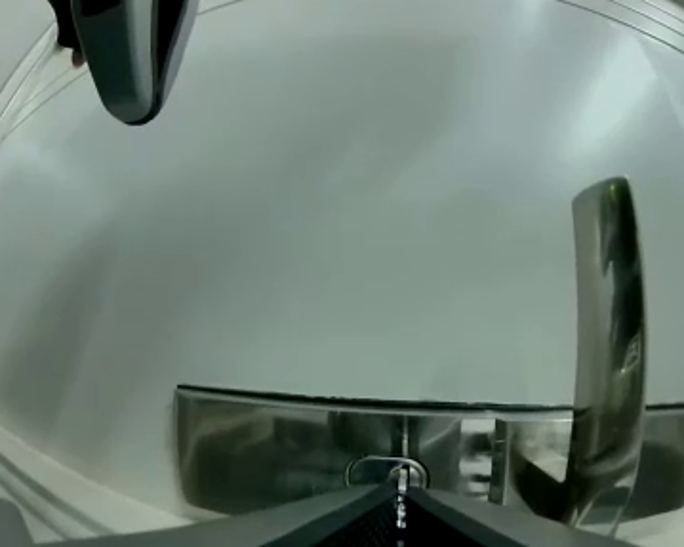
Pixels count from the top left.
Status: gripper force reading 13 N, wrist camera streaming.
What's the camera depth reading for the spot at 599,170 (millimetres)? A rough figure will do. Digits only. 149
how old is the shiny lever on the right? Can't tell its age from a photo.
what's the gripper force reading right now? The gripper force reads 13 N.
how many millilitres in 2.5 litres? 2.5 litres is 2500 millilitres.
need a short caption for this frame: Wrist-camera view of a pale door with a shiny metal plate and lever handle.
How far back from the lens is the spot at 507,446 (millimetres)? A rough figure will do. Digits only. 103
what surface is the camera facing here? A smooth, pale grey-white panel that looks like a door.
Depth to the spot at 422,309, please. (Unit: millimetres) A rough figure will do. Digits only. 147
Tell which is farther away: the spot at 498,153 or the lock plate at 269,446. spot at 498,153
